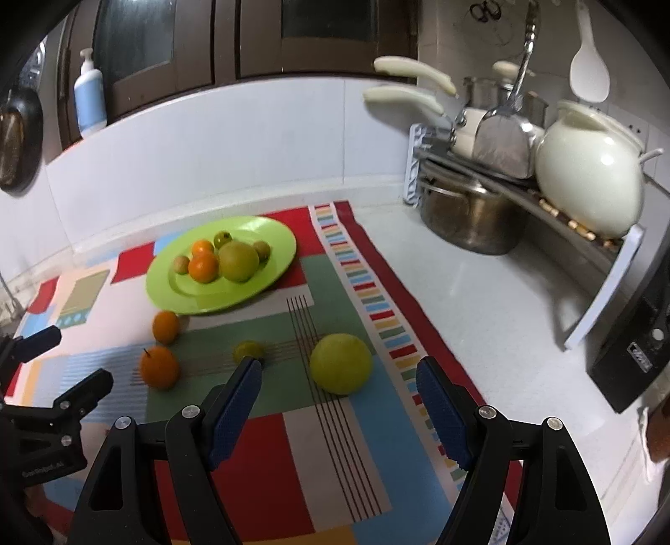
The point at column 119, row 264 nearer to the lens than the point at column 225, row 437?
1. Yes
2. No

2. No

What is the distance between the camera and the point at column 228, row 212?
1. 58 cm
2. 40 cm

2. 40 cm

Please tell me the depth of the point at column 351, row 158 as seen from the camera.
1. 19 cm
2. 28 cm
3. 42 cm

3. 42 cm

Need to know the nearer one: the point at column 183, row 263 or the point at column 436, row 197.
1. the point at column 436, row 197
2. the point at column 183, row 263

2. the point at column 183, row 263

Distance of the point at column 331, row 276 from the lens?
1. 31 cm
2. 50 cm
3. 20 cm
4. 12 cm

1. 31 cm

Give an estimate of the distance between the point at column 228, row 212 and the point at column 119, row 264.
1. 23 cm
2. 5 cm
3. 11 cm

1. 23 cm

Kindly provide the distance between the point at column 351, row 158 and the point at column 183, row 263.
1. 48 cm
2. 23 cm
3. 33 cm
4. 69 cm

3. 33 cm

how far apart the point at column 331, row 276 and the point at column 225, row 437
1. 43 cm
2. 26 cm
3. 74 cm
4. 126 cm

2. 26 cm

